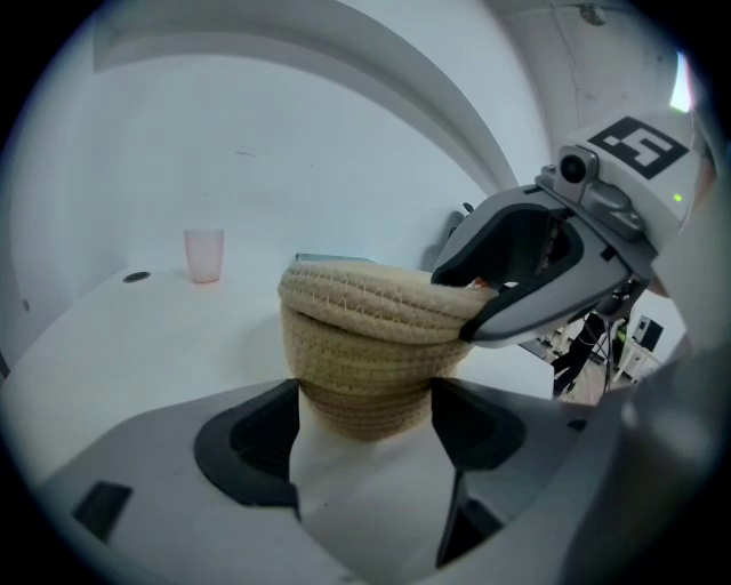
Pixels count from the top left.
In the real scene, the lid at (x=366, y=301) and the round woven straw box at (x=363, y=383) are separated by 39 mm, point to point.
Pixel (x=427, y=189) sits 653 mm from the camera.
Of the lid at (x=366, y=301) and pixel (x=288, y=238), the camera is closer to the lid at (x=366, y=301).
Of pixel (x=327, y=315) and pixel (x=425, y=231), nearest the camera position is pixel (x=327, y=315).
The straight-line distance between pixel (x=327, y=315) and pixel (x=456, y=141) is 1041 mm.
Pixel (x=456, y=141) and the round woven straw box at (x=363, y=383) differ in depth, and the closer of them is the round woven straw box at (x=363, y=383).
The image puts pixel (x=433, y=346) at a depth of 72 mm.
